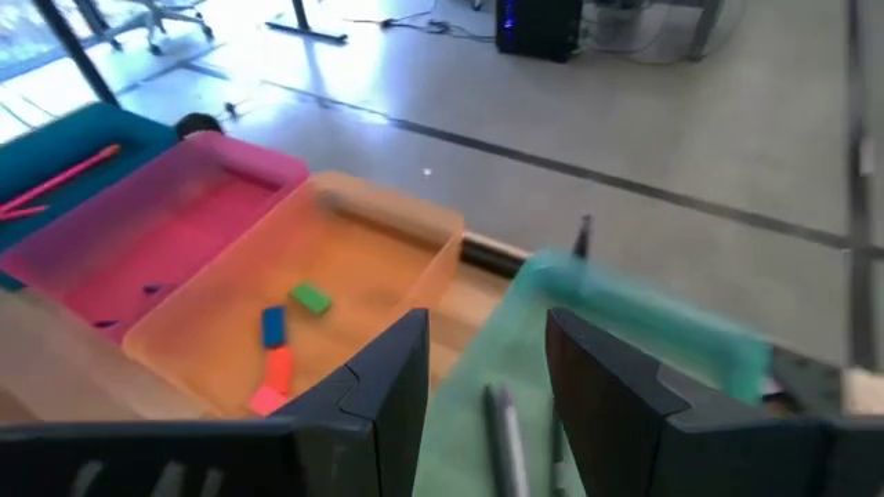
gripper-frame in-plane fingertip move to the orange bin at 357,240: Left 118 mm and down 115 mm.
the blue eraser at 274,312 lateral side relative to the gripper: Left.
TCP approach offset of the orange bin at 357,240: 388 mm.
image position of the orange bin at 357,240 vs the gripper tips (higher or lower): Higher.
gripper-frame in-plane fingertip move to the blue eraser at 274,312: Left 185 mm and down 157 mm.
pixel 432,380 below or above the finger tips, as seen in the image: Below.
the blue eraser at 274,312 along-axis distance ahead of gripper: 294 mm.
